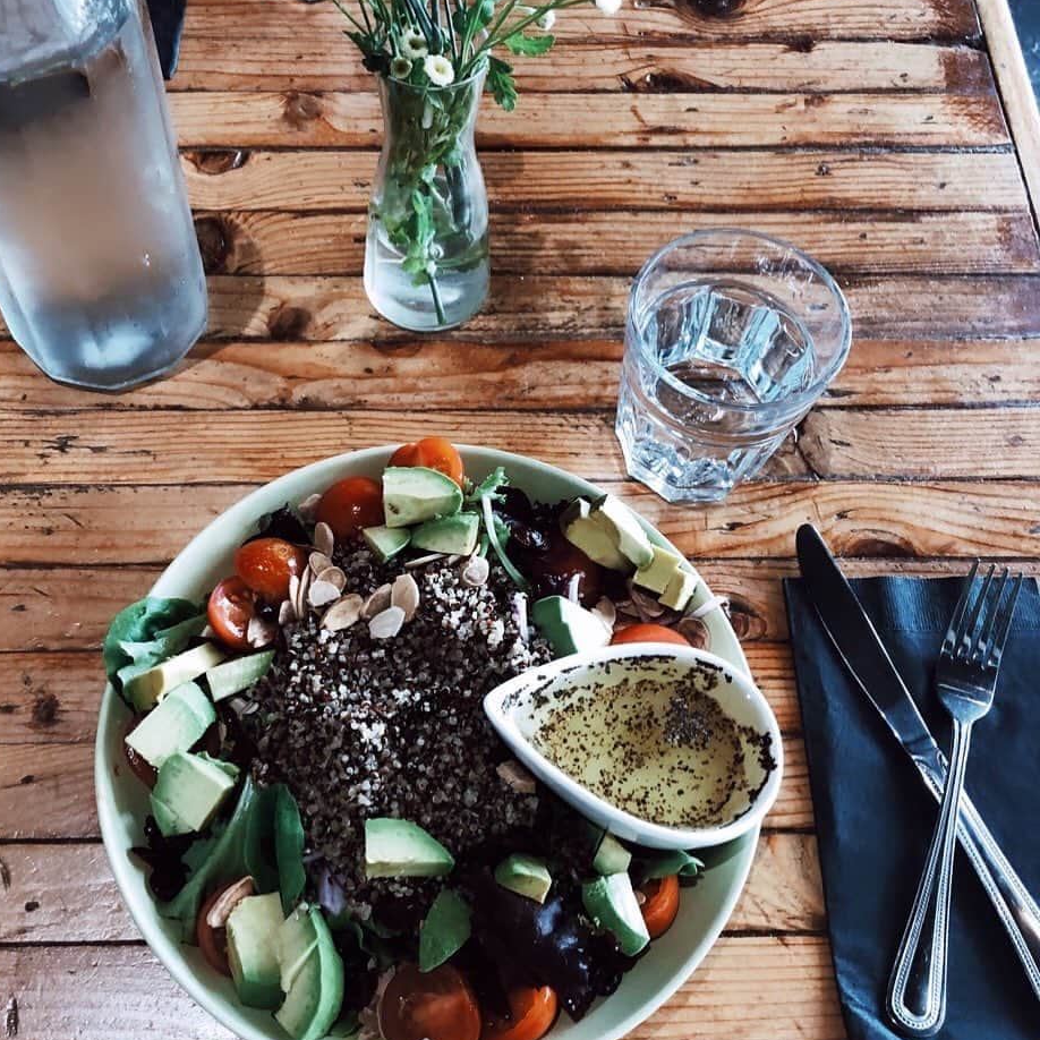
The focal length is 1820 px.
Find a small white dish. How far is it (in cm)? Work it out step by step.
Pixel: (631, 680)
Edges: (489, 691), (782, 770)
Span in the image = √((782 - 489)² + (770 - 691)²) = 303 px
Actual span ≈ 10.8 cm
Distance = focal length × actual span / span in the image = 1820 × 10.8 / 303 = 64.9 cm
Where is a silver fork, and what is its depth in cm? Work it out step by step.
Pixel: (936, 883)
Edges: (911, 1032), (991, 567)
Span in the image = √((991 - 911)² + (1032 - 567)²) = 472 px
Actual span ≈ 18.2 cm
Distance = focal length × actual span / span in the image = 1820 × 18.2 / 472 = 70.2 cm
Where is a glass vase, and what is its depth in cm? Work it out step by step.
Pixel: (428, 207)
Edges: (424, 331), (431, 87)
Span in the image = √((431 - 424)² + (331 - 87)²) = 244 px
Actual span ≈ 10.1 cm
Distance = focal length × actual span / span in the image = 1820 × 10.1 / 244 = 75.3 cm
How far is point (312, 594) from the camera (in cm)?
67.6
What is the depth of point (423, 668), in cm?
66.5
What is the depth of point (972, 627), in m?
0.74
